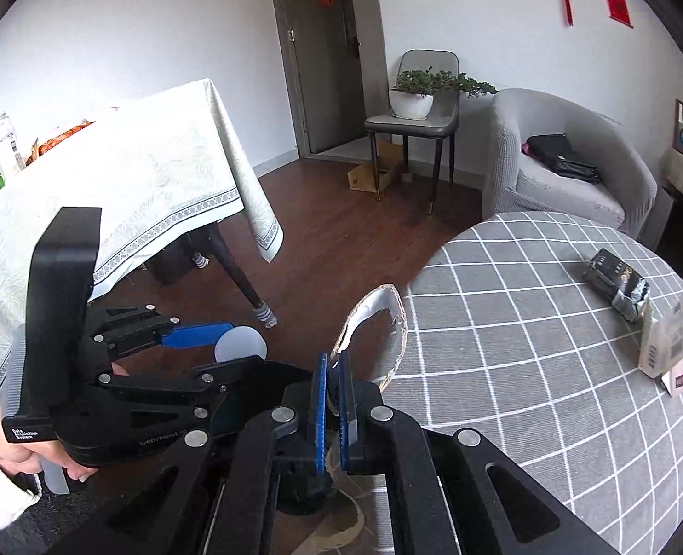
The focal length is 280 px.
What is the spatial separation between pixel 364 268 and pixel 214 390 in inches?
36.55

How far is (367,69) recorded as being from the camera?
221.5 cm

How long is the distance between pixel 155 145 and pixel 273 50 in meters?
1.949

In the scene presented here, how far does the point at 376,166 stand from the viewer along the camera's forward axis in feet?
4.499

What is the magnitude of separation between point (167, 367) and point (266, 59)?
2.116 meters

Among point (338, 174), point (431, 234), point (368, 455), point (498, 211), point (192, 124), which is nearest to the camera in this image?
point (368, 455)

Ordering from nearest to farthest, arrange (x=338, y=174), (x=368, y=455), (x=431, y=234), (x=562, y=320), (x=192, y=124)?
(x=368, y=455) → (x=562, y=320) → (x=192, y=124) → (x=431, y=234) → (x=338, y=174)

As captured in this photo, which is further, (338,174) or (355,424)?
(338,174)

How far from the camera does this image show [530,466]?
99mm

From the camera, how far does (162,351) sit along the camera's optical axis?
0.824 metres

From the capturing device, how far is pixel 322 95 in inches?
82.75

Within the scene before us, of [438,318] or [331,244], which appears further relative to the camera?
[331,244]

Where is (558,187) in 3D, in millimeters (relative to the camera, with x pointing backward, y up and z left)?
(-734, 317, -761)

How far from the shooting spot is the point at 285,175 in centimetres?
197.8

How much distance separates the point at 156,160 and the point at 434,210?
1.248 m

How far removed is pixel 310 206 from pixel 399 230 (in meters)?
0.542

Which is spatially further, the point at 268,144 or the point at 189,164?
the point at 268,144

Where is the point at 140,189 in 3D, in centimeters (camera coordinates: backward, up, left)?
(-39.1, 15.9, 35.3)

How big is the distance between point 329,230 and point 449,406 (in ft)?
3.907

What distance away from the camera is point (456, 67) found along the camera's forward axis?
1.087 m

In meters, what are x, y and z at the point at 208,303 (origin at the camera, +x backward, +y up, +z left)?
(-0.989, -0.097, 0.507)

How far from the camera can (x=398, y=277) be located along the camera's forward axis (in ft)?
3.282

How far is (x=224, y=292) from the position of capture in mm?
1030
